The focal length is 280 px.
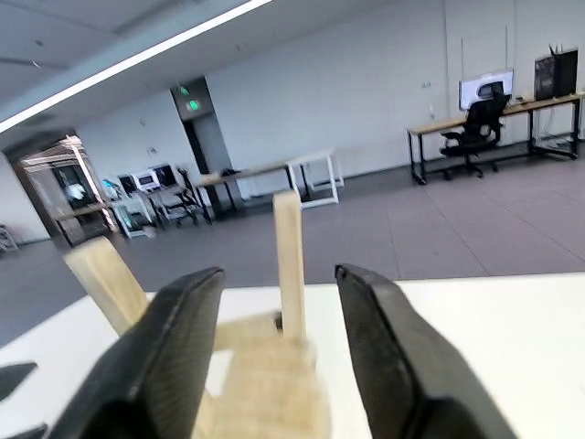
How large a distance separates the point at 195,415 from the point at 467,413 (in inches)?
2.53

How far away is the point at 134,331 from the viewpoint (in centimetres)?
6.3

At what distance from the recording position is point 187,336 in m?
0.069

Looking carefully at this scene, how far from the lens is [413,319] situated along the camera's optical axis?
64 millimetres

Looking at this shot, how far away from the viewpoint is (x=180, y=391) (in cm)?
6.5

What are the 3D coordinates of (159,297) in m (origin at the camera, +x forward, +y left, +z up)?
(0.072, 0.034, -0.015)

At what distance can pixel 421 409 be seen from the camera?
5.2 centimetres

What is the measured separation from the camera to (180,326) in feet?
0.217

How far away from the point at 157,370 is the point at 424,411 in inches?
2.09

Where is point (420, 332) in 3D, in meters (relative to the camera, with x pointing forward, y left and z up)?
(0.061, -0.029, -0.020)

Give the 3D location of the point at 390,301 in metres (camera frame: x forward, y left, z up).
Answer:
(0.069, -0.025, -0.015)

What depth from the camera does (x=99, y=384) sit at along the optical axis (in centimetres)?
5.3

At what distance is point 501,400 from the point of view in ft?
0.760

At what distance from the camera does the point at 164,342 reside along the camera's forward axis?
61 mm

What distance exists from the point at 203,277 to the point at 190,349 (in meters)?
0.022
